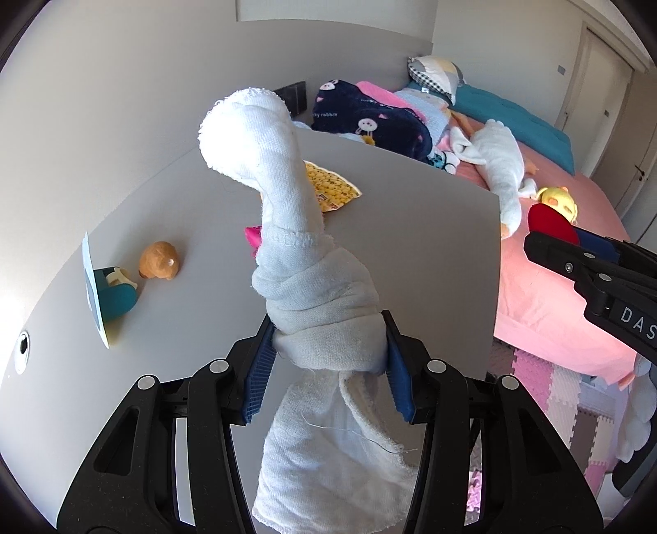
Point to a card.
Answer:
(94, 294)

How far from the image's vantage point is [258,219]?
0.260m

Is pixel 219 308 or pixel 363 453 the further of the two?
pixel 219 308

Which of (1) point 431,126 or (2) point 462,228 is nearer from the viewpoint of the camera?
(2) point 462,228

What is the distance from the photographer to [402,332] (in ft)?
0.624

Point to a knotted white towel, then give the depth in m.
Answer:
(320, 296), 0.087 m

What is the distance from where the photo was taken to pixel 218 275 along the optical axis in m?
0.215

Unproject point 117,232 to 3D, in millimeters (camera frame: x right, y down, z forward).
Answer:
(-278, -38, 244)

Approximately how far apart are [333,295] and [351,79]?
93.0 centimetres

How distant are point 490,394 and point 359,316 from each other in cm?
5.6

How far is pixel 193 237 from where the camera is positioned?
9.52 inches

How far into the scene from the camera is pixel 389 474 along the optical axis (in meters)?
0.066

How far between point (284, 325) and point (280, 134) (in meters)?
0.067

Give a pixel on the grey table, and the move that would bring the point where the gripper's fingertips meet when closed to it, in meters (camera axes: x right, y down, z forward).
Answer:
[410,229], offset (0.087, -0.069, 0.129)

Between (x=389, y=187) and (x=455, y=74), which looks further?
(x=455, y=74)

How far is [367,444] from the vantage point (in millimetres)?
73

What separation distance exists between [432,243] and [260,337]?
0.214 metres

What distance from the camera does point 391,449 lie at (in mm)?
66

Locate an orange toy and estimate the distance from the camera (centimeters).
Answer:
(158,261), 18.9 centimeters

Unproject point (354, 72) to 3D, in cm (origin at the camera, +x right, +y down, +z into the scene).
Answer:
(9.3, -68.5, 73.0)

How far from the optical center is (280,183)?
0.250 feet
